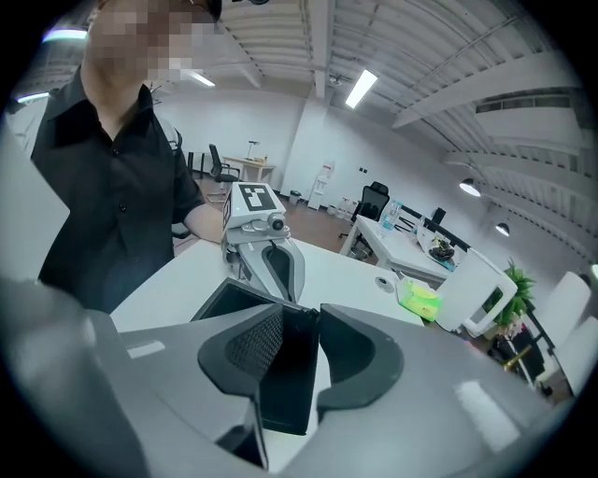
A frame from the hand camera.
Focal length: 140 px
| range delta the spot at pixel x=377, y=173 minus the spot at pixel x=412, y=245 | 2.3 metres. |
| the spot at pixel x=333, y=187 distance to camera | 3.5 metres. |
| greater camera distance (the spot at pixel x=224, y=242, the spot at pixel x=348, y=136) | The spot at pixel x=348, y=136. |
